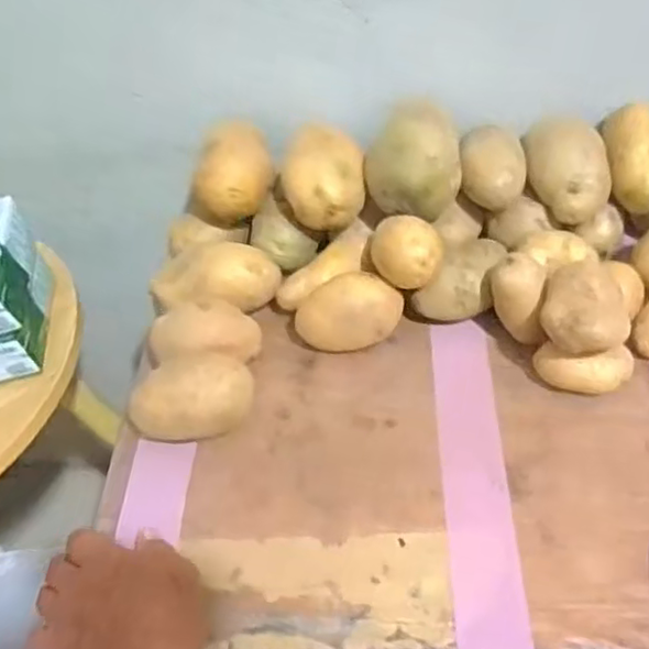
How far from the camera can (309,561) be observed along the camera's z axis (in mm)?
451

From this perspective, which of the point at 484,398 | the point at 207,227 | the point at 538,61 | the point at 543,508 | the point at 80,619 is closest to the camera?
the point at 80,619

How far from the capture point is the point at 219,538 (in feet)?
1.53

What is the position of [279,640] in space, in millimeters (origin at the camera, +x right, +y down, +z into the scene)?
(-27, 198, 415)

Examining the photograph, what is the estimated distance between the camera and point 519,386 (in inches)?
20.82

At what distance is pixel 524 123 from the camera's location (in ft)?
2.01

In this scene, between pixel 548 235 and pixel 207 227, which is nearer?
pixel 548 235

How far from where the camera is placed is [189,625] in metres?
0.39

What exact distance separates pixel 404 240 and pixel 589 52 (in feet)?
0.75

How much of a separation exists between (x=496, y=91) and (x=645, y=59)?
0.410 ft

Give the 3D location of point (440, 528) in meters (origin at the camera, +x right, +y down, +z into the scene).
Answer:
(0.079, 0.140, 0.454)

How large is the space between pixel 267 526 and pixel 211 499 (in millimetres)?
46

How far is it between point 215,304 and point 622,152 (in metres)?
0.36

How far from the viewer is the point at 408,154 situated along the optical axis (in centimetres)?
57.0

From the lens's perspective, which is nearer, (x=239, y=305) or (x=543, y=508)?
(x=543, y=508)

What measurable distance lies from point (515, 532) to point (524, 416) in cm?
10.1

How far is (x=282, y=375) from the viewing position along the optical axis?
1.852 feet

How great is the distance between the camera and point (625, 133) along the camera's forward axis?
582mm

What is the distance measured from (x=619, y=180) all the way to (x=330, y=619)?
0.43 m

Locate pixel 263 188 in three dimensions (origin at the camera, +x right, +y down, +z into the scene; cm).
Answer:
(-5.2, -11.5, 62.5)

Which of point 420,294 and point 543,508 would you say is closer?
point 543,508

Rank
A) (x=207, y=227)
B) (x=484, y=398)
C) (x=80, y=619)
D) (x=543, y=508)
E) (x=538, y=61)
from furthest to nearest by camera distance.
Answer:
(x=207, y=227)
(x=538, y=61)
(x=484, y=398)
(x=543, y=508)
(x=80, y=619)

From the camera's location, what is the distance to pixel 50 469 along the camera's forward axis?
1.12m
